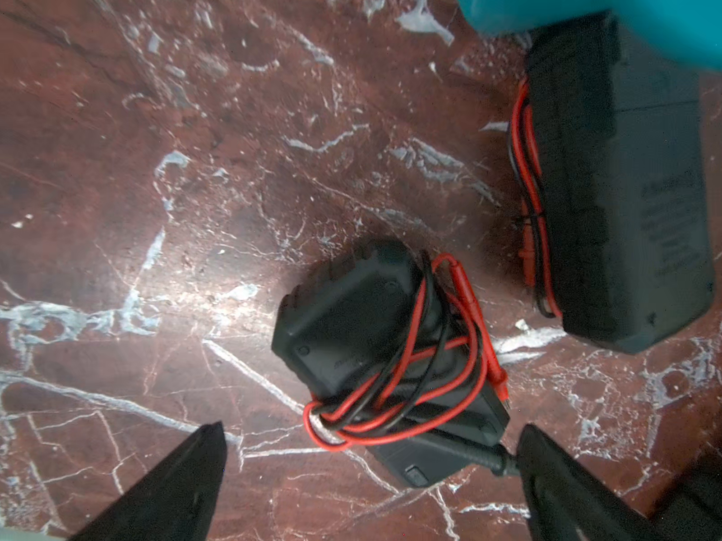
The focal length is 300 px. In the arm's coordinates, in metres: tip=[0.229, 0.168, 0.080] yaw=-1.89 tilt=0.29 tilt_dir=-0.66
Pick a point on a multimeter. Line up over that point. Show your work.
Multimeter: pixel (363, 337)
Going straight down, the gripper lands at: (362, 394)
Offset right in the picture ≈ 0.001 m
Offset up in the picture ≈ 0.019 m
Picture right, in the arm's axes = (cos(yaw), sin(yaw)) = (cos(-1.89), sin(-1.89)) = (-0.314, -0.949)
Picture up, in the arm's axes = (-sin(yaw), cos(yaw)) = (0.949, -0.314)
Move = offset right × picture right + offset up × picture up = 0.001 × (-0.314, -0.949) + 0.019 × (0.949, -0.314) = (0.018, -0.007) m
Target = tip + move = (0.229, 0.168) + (0.018, -0.007) = (0.247, 0.161) m
Length of the move = √(0.018² + (-0.007)²) = 0.019 m
Lined up before moving (within 0.02 m)? 0.019 < 0.02, so yes
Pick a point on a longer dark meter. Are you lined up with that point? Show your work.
Longer dark meter: pixel (620, 187)
Going straight down, the gripper lands at: (362, 394)
Offset right in the picture ≈ 0.089 m
Offset up in the picture ≈ 0.074 m
Picture right, in the arm's axes = (cos(yaw), sin(yaw)) = (cos(-1.89), sin(-1.89)) = (-0.314, -0.949)
Picture up, in the arm's axes = (-sin(yaw), cos(yaw)) = (0.949, -0.314)
Move = offset right × picture right + offset up × picture up = 0.089 × (-0.314, -0.949) + 0.074 × (0.949, -0.314) = (0.042, -0.108) m
Target = tip + move = (0.229, 0.168) + (0.042, -0.108) = (0.271, 0.060) m
Length of the move = √(0.042² + (-0.108)²) = 0.116 m
Lined up (within 0.02 m)? 0.116 ≥ 0.02, so no
